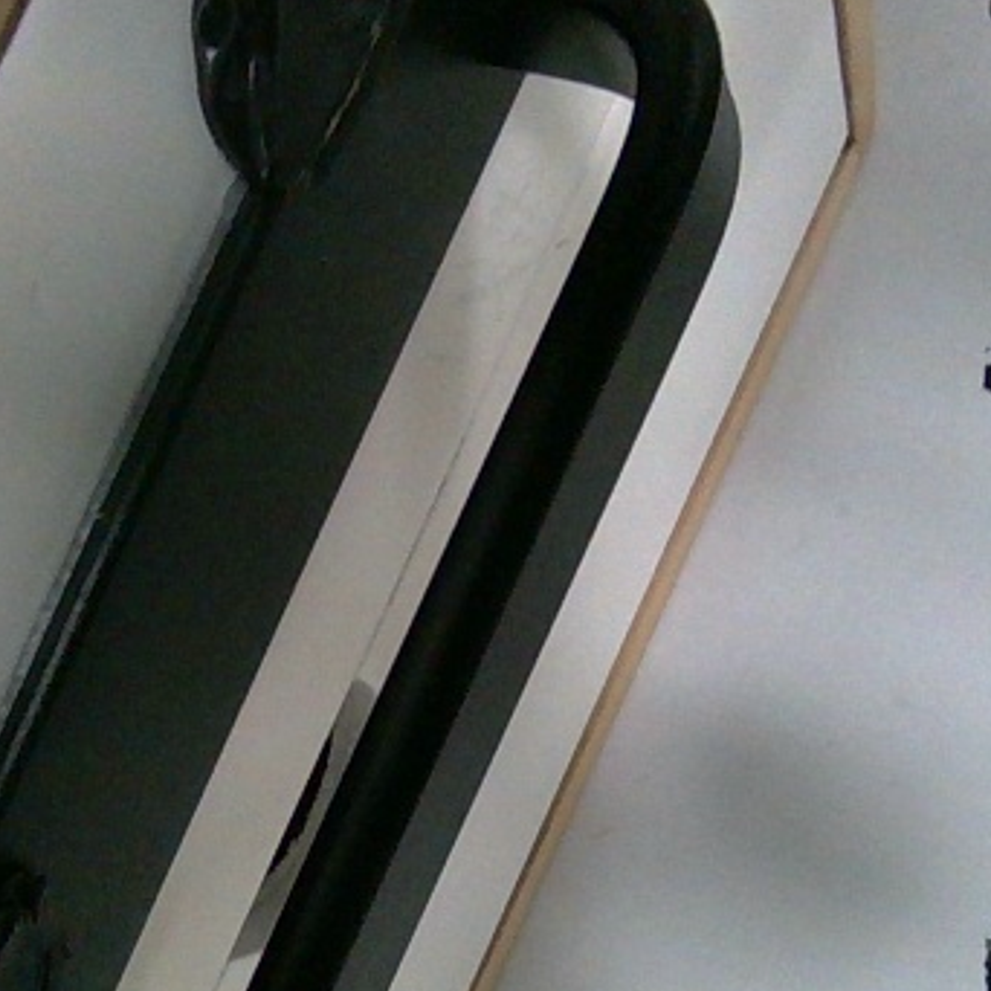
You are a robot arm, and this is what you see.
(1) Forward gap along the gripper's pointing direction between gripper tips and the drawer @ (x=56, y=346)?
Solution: roughly 0.3 inches
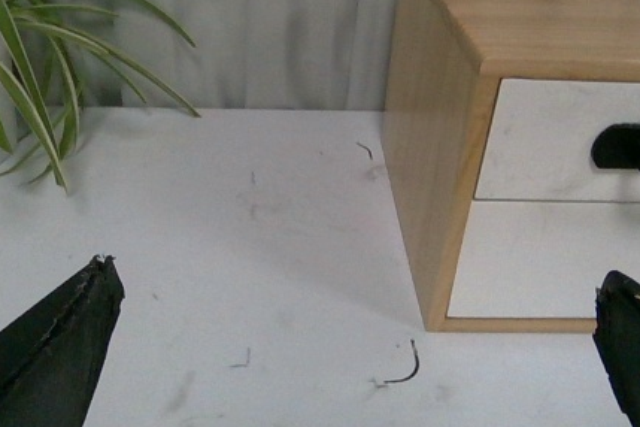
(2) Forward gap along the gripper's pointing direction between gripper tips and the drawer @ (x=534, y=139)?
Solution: roughly 8.4 inches
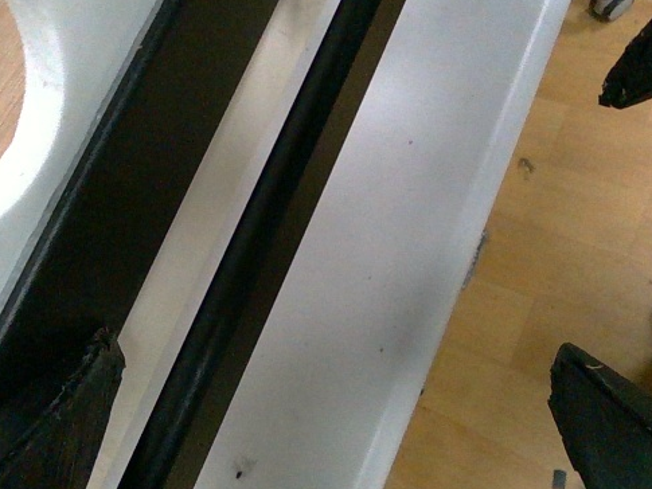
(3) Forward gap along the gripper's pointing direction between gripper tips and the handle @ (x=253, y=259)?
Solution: roughly 0.2 inches
